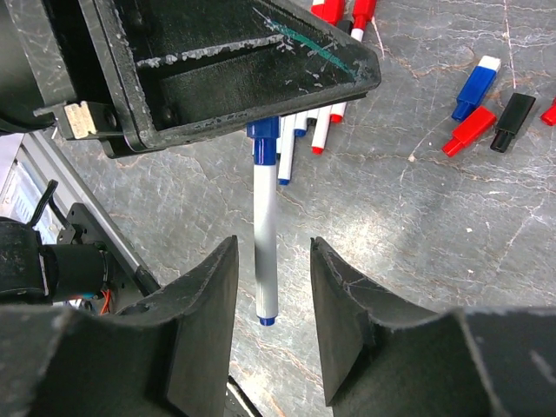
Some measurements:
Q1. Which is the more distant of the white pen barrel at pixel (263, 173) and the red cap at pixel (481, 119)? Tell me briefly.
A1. The red cap is further.

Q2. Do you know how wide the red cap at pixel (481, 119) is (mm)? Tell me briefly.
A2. That'd be about 13 mm.

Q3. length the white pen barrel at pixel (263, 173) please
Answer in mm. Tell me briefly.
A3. close to 69 mm

